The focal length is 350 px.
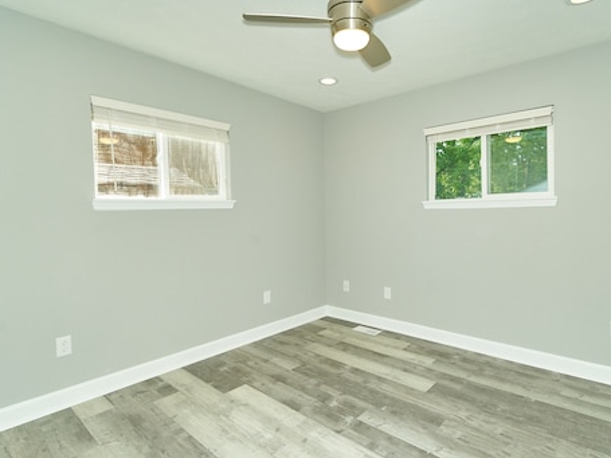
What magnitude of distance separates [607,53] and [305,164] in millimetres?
2789

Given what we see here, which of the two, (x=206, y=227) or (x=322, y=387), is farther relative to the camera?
(x=206, y=227)

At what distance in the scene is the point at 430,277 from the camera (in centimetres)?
333

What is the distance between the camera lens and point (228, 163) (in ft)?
10.8

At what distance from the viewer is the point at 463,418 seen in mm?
2090

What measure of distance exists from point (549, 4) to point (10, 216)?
3405 mm

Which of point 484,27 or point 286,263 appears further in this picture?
point 286,263

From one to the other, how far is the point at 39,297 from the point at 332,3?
2433 mm

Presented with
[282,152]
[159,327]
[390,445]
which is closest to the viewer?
[390,445]

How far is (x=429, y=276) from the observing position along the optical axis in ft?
11.0

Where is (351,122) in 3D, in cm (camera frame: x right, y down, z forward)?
(53, -121, 390)

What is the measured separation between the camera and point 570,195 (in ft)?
8.07

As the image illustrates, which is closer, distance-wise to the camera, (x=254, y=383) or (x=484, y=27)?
(x=484, y=27)

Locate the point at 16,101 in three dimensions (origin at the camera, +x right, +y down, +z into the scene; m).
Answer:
(-1.72, -0.77, 2.26)

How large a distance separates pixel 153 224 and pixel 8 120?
105 centimetres

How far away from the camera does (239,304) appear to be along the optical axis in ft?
11.3

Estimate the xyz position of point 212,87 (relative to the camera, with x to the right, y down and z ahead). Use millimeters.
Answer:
(-797, -1248, 3137)

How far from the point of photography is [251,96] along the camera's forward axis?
11.3 feet

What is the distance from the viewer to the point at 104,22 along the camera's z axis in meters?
2.29

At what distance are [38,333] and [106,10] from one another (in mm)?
2015

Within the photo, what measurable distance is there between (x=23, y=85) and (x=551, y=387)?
3.99 metres

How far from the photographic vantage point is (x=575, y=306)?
2.49 meters

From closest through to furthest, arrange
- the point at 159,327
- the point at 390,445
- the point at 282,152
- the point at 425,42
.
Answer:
the point at 390,445 → the point at 425,42 → the point at 159,327 → the point at 282,152
